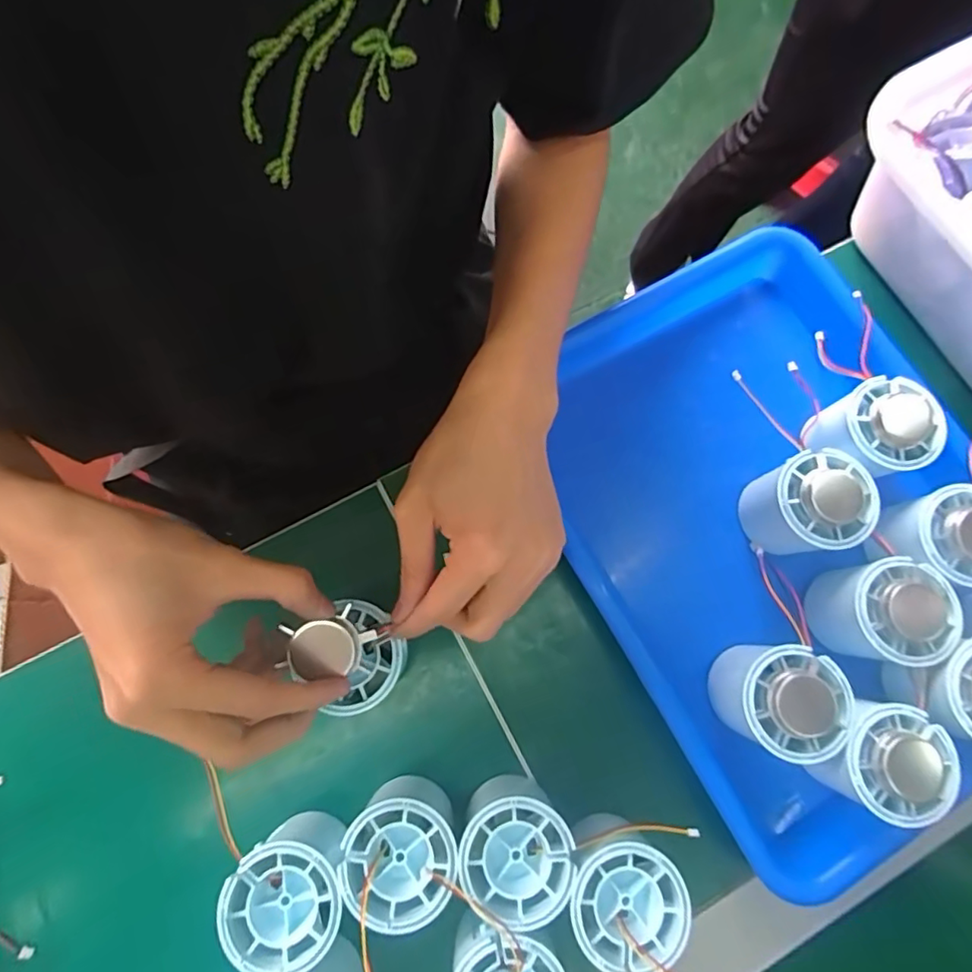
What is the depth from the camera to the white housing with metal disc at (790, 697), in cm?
30.7
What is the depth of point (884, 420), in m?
0.32
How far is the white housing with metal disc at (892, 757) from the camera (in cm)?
29.8
